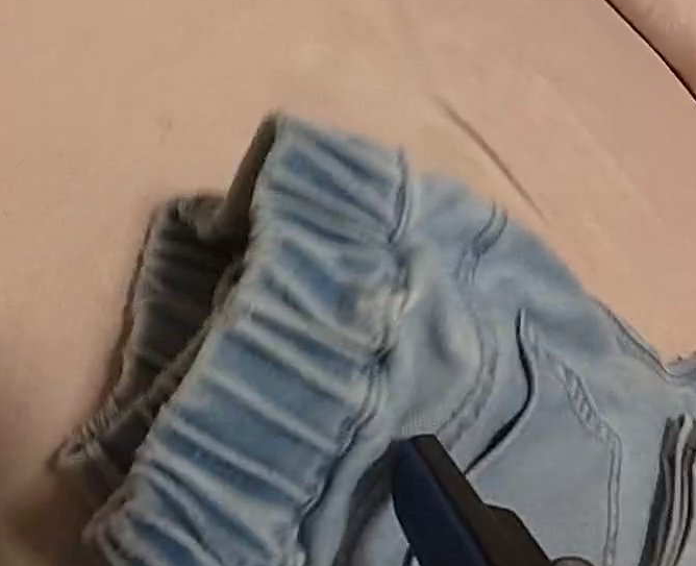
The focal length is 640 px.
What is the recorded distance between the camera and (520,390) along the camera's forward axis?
15.8 centimetres

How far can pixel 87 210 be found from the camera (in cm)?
13.8

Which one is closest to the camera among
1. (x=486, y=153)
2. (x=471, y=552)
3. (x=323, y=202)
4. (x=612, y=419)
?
(x=471, y=552)

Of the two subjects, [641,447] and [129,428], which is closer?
[129,428]

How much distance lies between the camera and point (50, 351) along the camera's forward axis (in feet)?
0.395

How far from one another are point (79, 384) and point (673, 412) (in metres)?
0.227

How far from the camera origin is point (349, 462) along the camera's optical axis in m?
0.106

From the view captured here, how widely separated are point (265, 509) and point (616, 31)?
0.537m

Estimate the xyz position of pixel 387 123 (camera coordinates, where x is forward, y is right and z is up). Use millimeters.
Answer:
(220, 15, 55)

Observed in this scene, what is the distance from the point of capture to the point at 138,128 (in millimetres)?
156

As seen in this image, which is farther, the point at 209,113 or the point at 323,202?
the point at 209,113

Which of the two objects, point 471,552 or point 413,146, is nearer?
point 471,552

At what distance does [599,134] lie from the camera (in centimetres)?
34.6

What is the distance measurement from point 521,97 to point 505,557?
10.22 inches

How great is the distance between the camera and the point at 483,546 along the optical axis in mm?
86

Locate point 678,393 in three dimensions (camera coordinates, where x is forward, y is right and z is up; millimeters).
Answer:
(248, 145, -46)

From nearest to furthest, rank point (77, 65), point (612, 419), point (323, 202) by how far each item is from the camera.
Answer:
point (323, 202) → point (77, 65) → point (612, 419)

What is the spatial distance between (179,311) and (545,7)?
376mm

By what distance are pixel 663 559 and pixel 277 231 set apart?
0.654ft

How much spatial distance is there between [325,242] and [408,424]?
3.8 cm

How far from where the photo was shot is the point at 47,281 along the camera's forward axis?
12.6 cm

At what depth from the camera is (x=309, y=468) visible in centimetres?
9.9

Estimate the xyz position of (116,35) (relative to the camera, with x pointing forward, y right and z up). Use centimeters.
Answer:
(16.6, -6.4, 7.2)
